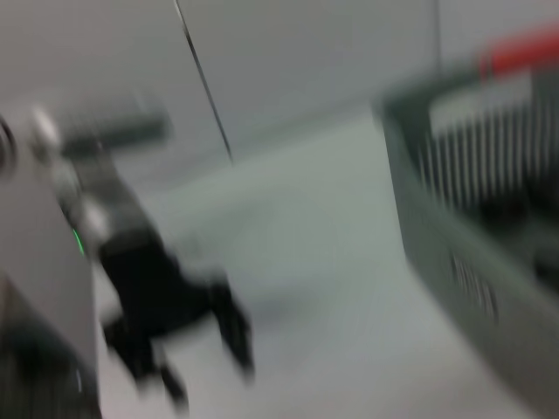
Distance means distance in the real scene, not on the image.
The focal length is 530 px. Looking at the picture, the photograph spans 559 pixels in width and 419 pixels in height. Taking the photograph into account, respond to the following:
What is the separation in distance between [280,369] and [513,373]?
0.629 ft

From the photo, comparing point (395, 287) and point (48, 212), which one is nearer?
point (395, 287)

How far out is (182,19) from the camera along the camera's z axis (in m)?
0.73

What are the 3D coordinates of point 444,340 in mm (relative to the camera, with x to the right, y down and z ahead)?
(136, 111, 456)

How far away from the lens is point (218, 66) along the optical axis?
0.78 meters

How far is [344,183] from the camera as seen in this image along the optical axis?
65.1 centimetres

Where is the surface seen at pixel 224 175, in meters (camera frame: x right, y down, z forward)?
(-0.083, -0.050, 0.728)

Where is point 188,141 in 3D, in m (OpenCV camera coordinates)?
(-0.151, -0.108, 0.826)

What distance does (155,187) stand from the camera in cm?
74.8

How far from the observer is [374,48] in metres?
0.83

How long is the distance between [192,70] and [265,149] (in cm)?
16.0

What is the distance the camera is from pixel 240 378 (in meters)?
0.48

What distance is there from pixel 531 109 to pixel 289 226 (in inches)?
11.03

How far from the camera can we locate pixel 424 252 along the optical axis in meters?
0.48

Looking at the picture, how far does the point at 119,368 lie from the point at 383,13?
617mm

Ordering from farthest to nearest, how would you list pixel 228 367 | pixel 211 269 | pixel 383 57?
pixel 383 57 > pixel 211 269 > pixel 228 367

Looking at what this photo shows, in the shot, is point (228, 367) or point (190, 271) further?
point (190, 271)

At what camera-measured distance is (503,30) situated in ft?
2.27

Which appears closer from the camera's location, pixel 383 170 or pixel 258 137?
pixel 383 170

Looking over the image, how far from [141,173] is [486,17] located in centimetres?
52.7

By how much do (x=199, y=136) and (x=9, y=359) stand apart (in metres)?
1.05

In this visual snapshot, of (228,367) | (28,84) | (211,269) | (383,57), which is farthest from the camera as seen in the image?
(383,57)

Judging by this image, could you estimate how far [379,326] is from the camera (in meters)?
0.48
